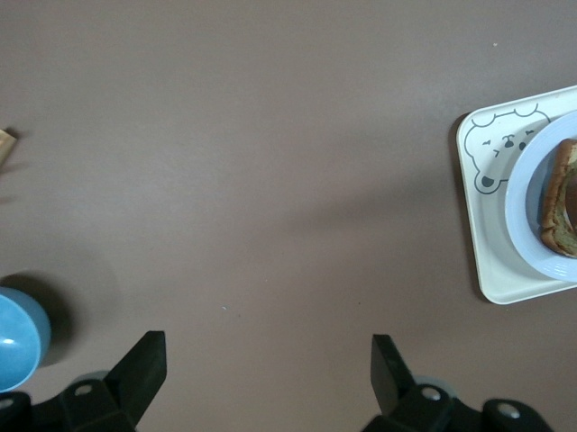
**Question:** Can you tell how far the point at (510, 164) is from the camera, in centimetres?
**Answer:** 45.7 centimeters

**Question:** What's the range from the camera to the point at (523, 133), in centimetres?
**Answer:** 45.1 centimeters

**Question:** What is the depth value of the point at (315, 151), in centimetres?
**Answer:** 44.7 centimeters

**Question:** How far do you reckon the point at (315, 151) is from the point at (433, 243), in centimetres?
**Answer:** 20.1 centimeters

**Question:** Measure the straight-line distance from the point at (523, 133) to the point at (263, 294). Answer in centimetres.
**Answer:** 40.2 centimeters

